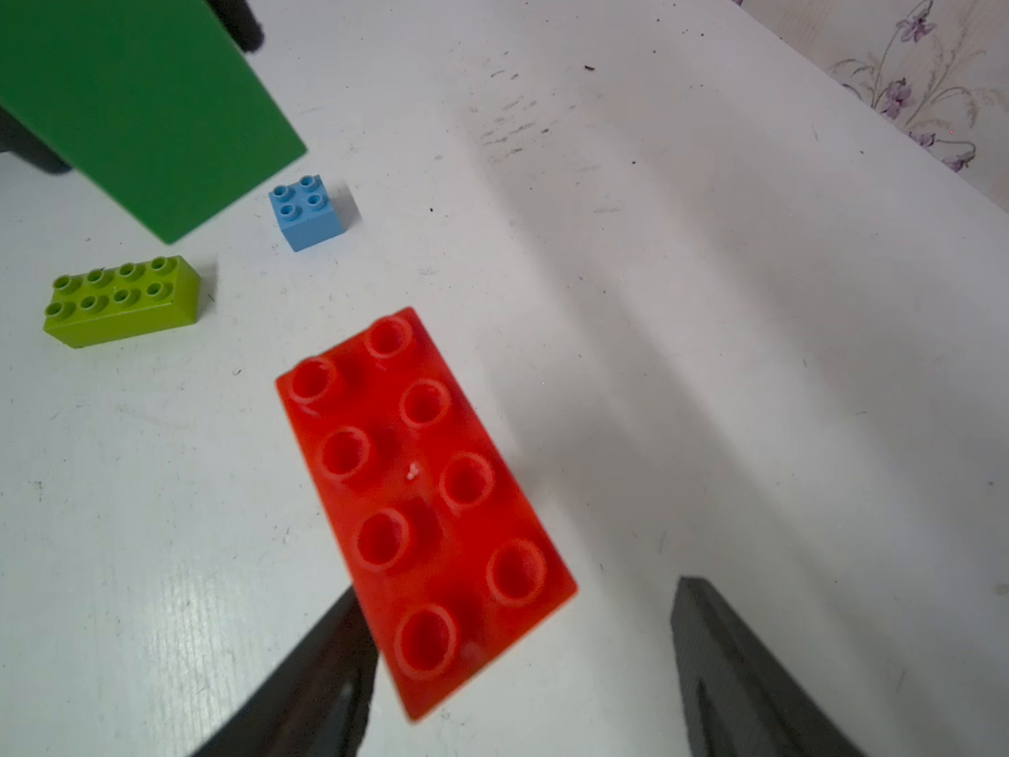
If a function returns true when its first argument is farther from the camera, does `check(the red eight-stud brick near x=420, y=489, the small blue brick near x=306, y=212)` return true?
no
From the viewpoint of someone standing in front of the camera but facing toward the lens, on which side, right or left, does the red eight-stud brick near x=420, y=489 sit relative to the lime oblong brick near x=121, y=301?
left
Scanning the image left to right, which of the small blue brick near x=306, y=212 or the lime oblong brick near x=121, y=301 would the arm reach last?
the small blue brick
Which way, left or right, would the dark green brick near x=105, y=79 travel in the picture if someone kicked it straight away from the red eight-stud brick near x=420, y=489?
left
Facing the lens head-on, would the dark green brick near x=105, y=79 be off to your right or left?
right
